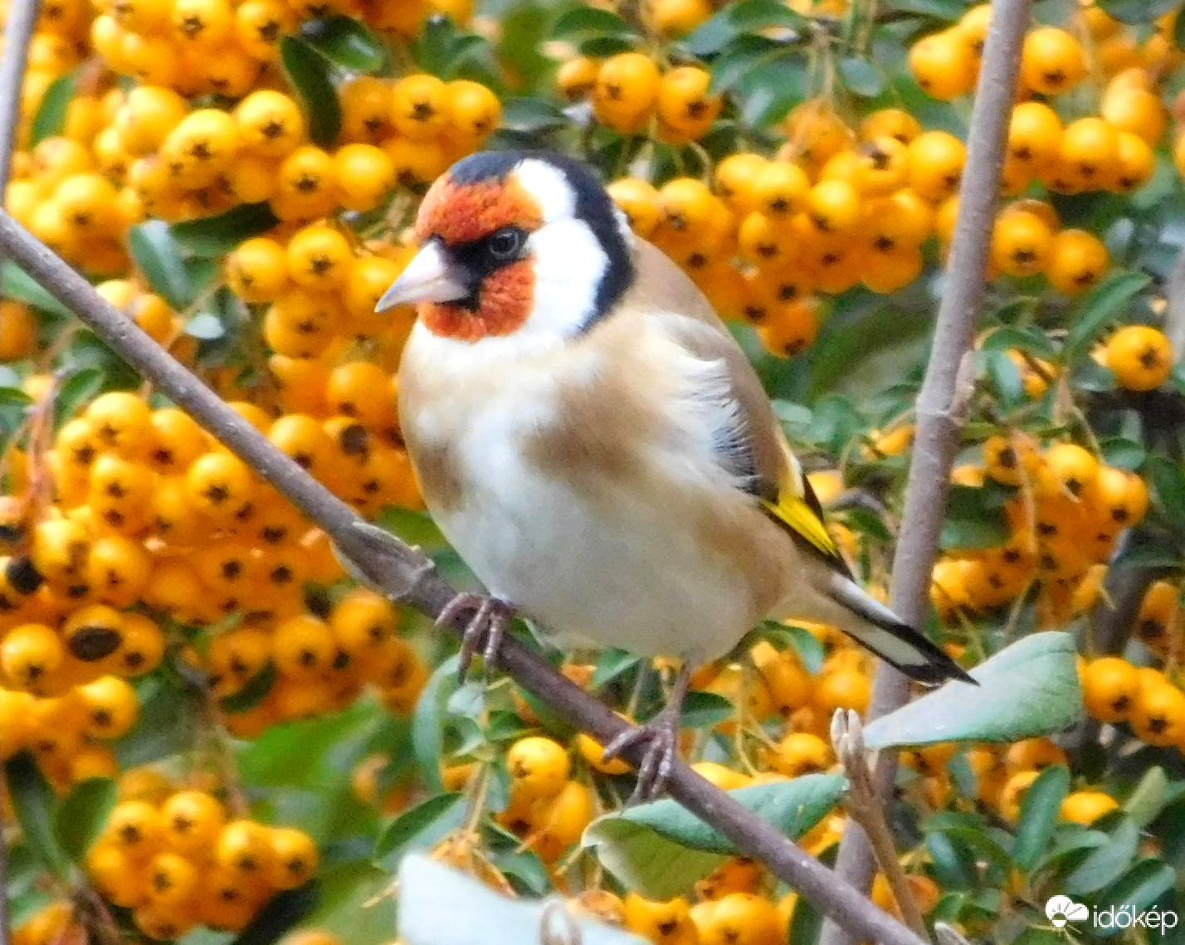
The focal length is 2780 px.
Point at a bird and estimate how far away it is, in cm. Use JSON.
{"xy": [603, 440], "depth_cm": 38.5}
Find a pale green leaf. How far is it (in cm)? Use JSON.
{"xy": [997, 699], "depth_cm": 30.2}
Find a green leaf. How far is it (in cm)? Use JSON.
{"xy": [694, 843], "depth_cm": 31.7}
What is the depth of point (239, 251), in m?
0.38
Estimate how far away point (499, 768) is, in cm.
37.0
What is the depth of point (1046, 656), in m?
0.31
